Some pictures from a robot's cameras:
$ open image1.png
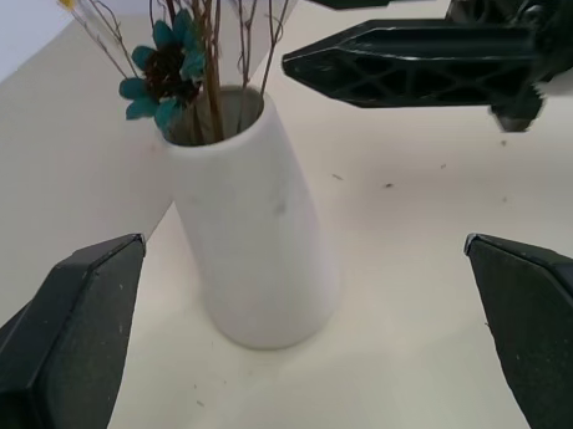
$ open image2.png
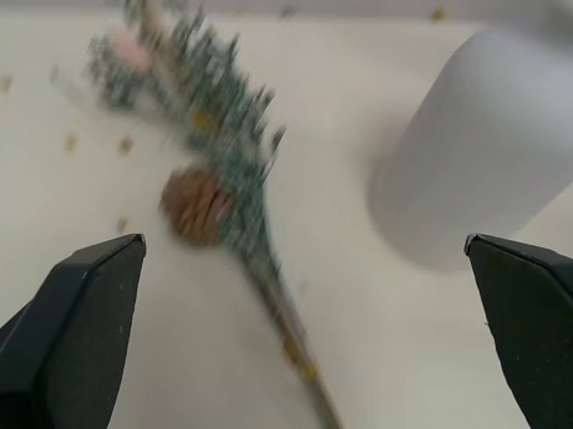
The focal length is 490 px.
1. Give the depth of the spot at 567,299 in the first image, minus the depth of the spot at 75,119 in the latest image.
-20.1 centimeters
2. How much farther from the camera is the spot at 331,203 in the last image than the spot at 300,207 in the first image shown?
3.9 centimeters
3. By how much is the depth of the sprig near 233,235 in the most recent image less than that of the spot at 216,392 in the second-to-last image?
5.8 centimeters
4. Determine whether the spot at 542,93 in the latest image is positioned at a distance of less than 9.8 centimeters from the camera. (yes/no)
no
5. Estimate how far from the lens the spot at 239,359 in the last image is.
approximately 21.4 centimeters
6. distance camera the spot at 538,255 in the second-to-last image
approximately 8.4 centimeters
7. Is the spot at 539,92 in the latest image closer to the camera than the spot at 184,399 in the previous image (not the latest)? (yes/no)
yes
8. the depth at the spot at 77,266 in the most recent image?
approximately 7.6 centimeters
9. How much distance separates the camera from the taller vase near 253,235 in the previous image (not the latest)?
approximately 23.5 centimeters
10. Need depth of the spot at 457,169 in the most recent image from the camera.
approximately 22.4 centimeters
